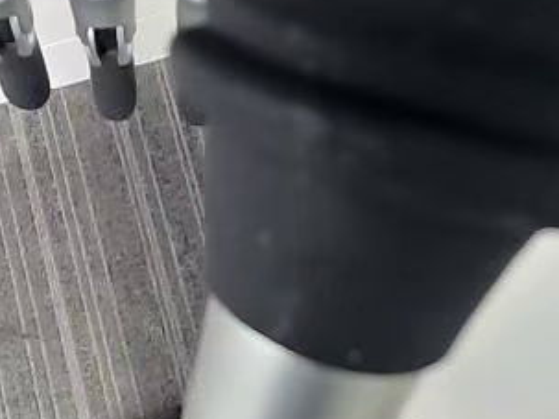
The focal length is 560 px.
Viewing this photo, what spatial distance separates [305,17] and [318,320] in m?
0.029

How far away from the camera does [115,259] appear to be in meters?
0.593

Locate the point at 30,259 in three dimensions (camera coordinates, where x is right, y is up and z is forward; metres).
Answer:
(-0.274, -0.055, 0.582)

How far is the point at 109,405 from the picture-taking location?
56.9cm

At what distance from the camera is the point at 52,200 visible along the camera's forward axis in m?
0.594

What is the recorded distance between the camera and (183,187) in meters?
0.613

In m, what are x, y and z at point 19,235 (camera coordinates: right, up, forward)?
(-0.289, -0.029, 0.585)

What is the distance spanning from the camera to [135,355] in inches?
22.80

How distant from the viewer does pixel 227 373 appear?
0.062 metres

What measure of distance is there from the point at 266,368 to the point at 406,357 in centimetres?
1.4

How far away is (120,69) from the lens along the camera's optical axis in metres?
0.168

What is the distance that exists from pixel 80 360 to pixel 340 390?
0.576 m

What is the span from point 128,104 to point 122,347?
1.474 feet

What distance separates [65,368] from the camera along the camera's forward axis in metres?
0.569

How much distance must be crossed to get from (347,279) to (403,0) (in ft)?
0.083

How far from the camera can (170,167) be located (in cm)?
61.6

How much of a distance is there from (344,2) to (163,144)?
0.588 m

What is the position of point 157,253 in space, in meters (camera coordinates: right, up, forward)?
(-0.133, -0.048, 0.598)
